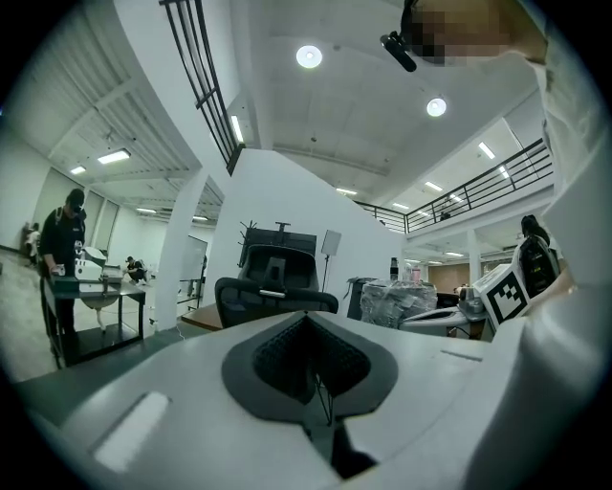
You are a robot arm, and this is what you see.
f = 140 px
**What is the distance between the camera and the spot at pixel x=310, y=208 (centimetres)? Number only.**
269.9

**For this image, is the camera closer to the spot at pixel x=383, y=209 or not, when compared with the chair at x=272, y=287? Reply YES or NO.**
NO

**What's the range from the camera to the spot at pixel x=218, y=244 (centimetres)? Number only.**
234.8

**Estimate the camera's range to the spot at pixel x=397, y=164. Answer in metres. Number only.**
5.106

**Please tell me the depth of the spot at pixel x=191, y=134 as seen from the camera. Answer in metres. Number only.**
1.247

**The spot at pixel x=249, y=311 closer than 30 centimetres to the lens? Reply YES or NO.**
NO

